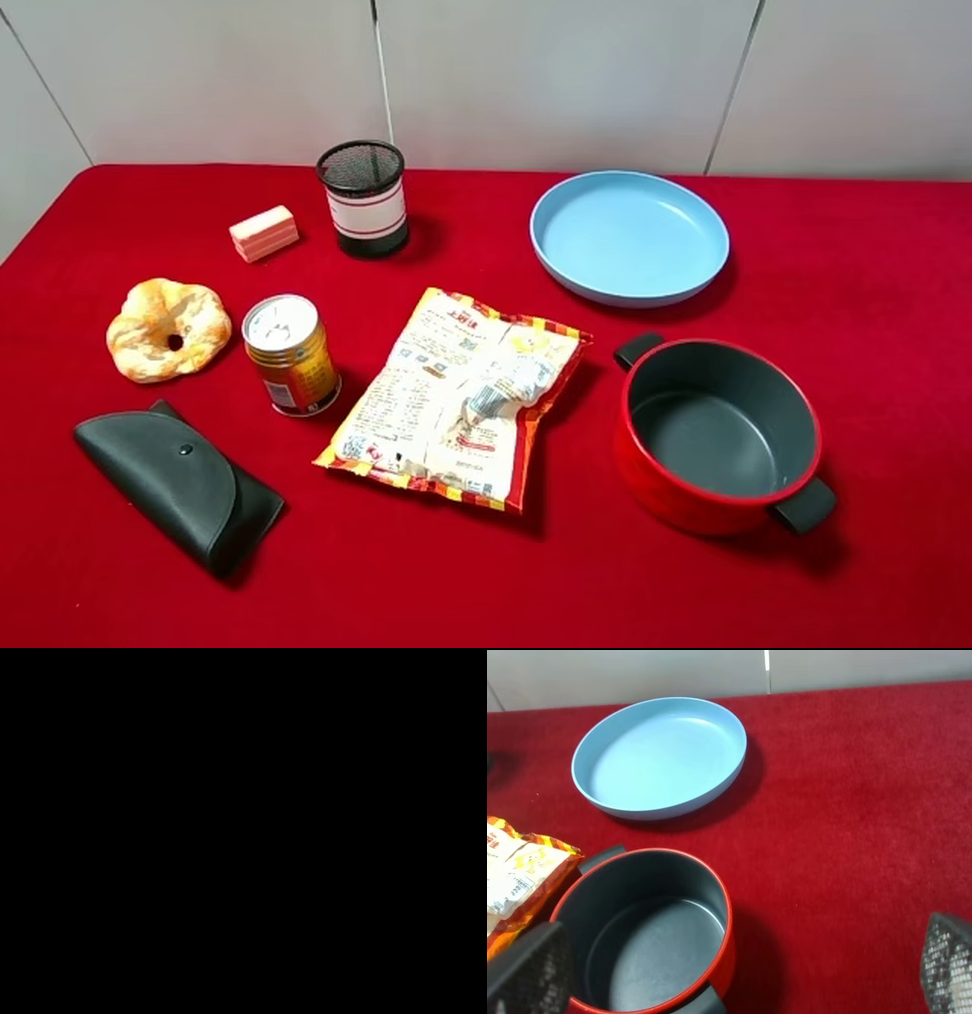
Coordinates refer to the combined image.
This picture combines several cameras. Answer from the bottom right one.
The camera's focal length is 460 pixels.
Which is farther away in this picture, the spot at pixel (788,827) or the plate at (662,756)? The plate at (662,756)
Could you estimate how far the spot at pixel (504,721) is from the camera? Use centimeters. ~68.8 centimeters
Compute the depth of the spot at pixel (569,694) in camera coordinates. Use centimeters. ~70.6 centimeters
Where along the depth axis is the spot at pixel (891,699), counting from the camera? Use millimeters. ~627 millimeters
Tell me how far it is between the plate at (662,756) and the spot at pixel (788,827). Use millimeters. ~198 millimeters
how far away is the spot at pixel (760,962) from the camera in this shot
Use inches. ~15.8 inches
